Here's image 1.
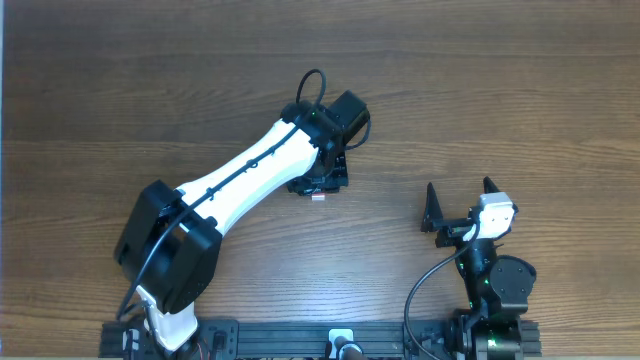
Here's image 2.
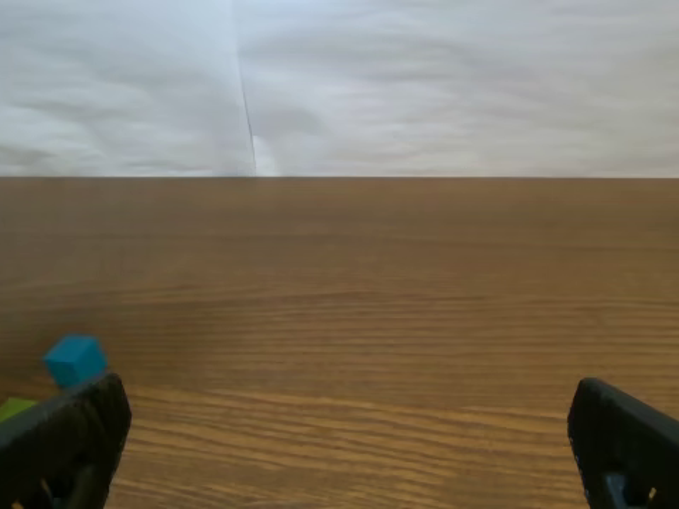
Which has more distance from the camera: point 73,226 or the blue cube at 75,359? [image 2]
point 73,226
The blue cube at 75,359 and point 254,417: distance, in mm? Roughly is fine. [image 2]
140
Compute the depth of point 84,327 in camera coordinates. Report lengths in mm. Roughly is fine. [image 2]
405
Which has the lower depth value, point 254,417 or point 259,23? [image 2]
point 254,417
